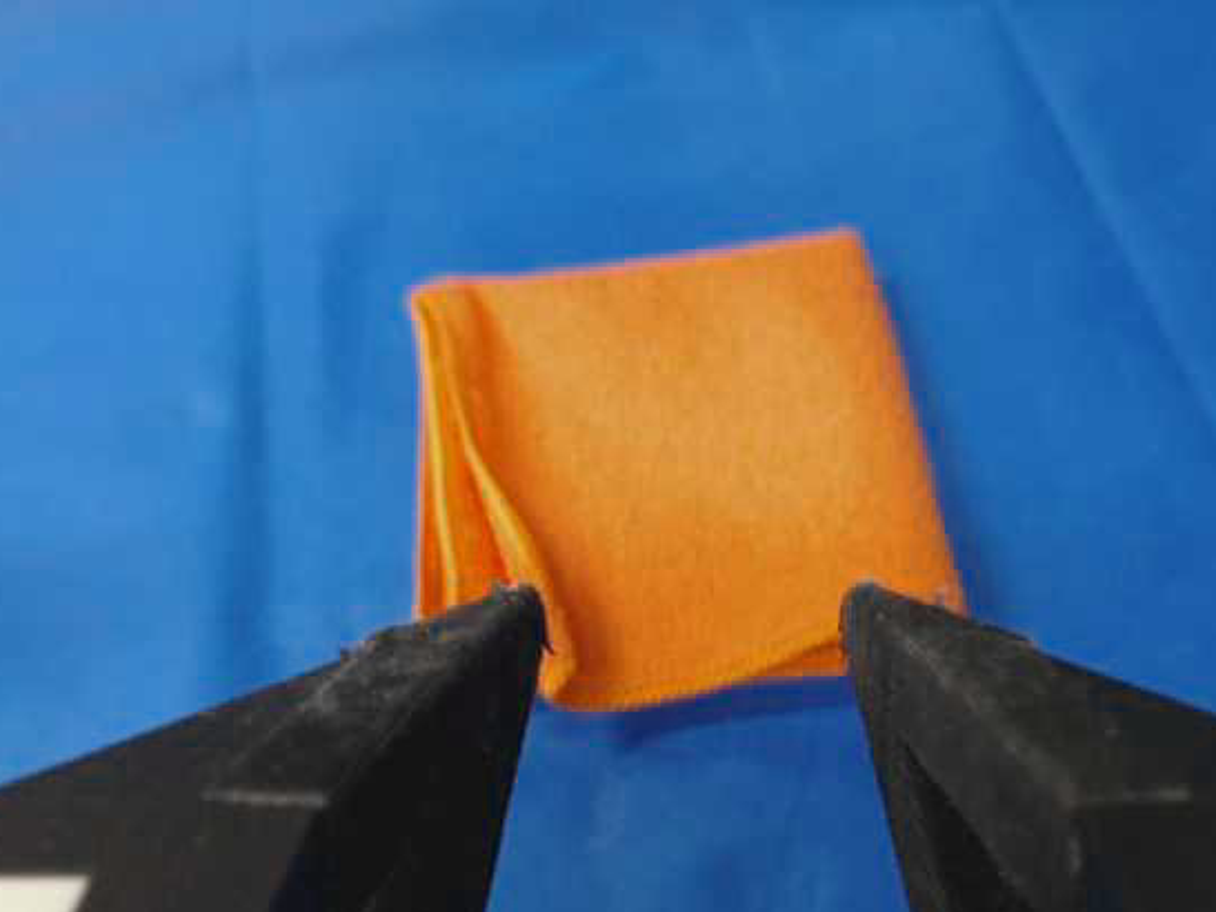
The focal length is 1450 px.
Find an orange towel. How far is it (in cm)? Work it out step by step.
Pixel: (676, 459)
Endpoints: (421, 507), (925, 447)
Apparent size = √((925 − 421)² + (507 − 447)²) = 508 px
Physical size ≈ 14.1 cm
Distance from the camera = focal length × physical size ÷ apparent size = 1450 × 14.1 ÷ 508 = 40.2 cm
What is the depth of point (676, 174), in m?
0.49
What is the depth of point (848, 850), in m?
0.34
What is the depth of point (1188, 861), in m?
0.08
